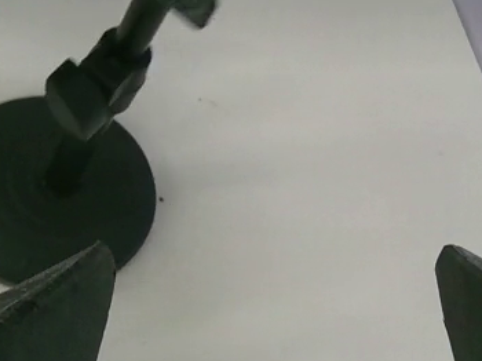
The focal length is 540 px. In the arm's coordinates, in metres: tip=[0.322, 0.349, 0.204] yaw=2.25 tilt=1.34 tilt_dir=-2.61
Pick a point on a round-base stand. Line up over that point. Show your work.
Round-base stand: pixel (10, 225)
Where the gripper would land: (102, 344)
Gap right in the picture ≈ -0.058 m
Gap up in the picture ≈ 0.054 m
Picture right, in the arm's axes = (cos(yaw), sin(yaw)) = (cos(2.25), sin(2.25)) = (-0.628, 0.778)
Picture up, in the arm's axes = (-sin(yaw), cos(yaw)) = (-0.778, -0.628)
Move = gap right × picture right + gap up × picture up = -0.058 × (-0.628, 0.778) + 0.054 × (-0.778, -0.628) = (-0.006, -0.079) m
Target = tip + move = (0.322, 0.349) + (-0.006, -0.079) = (0.316, 0.270) m
Distance to move = √((-0.006)² + (-0.079)²) = 0.079 m
Already lined up (within 0.02 m)? 0.079 ≥ 0.02, so no
